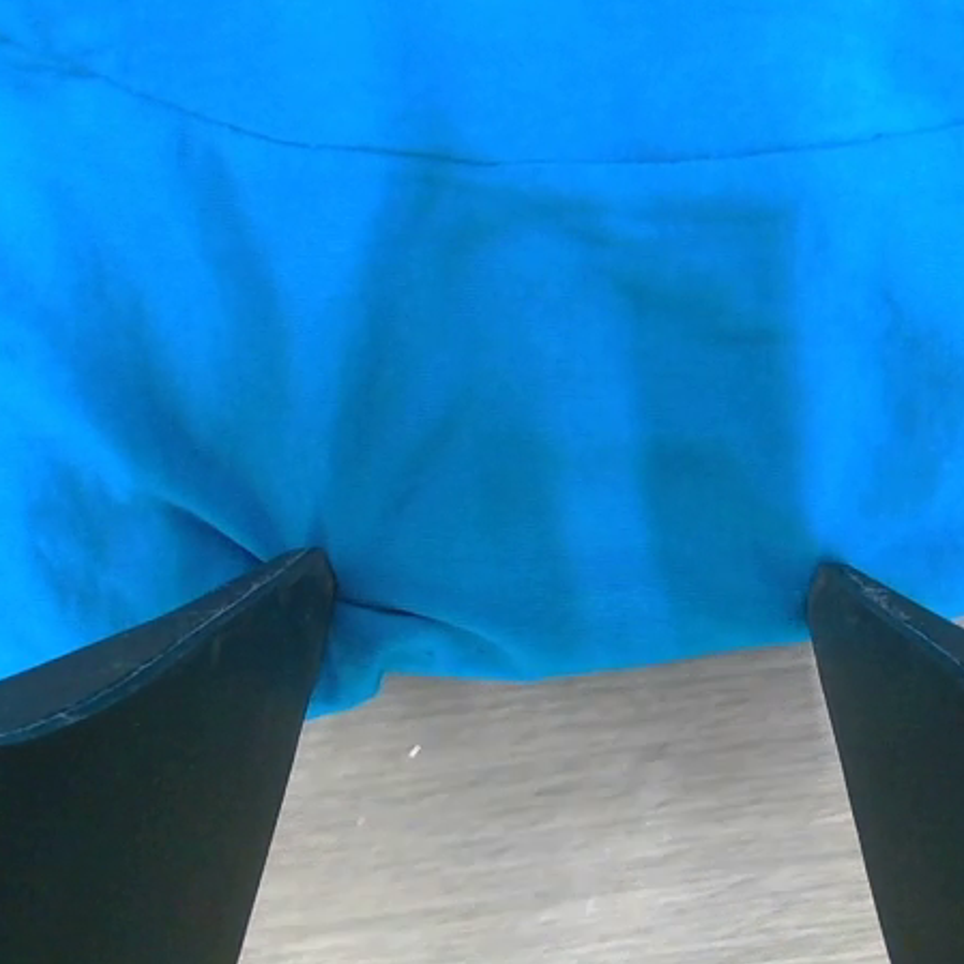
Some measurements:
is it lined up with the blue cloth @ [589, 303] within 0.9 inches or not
No.

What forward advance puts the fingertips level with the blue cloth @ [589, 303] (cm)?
3 centimetres.

